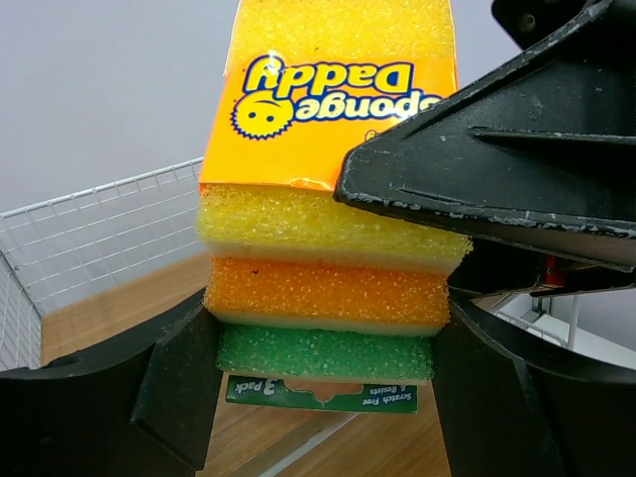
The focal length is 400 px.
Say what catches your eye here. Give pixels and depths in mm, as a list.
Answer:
- pack (328,147): 100 mm

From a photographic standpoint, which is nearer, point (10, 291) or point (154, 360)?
point (154, 360)

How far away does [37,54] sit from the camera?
258mm

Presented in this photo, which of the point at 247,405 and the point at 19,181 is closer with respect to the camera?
the point at 247,405

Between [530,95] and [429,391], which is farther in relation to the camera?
[429,391]

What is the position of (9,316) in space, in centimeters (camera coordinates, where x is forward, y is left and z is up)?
(20.3, 15.9, -4.0)

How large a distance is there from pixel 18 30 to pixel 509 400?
32.9 centimetres

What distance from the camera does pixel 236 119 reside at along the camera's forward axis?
0.348ft

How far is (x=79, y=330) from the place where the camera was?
9.06 inches

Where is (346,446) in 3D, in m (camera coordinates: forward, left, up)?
(0.315, -0.023, -0.167)

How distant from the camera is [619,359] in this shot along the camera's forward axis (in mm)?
636

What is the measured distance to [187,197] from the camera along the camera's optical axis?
305 millimetres

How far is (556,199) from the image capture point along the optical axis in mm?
89

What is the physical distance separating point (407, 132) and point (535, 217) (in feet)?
0.111

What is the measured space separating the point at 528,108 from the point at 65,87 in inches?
11.59

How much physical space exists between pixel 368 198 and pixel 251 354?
0.196ft

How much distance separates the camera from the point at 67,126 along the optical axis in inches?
10.92

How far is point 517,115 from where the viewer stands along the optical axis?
0.095 m
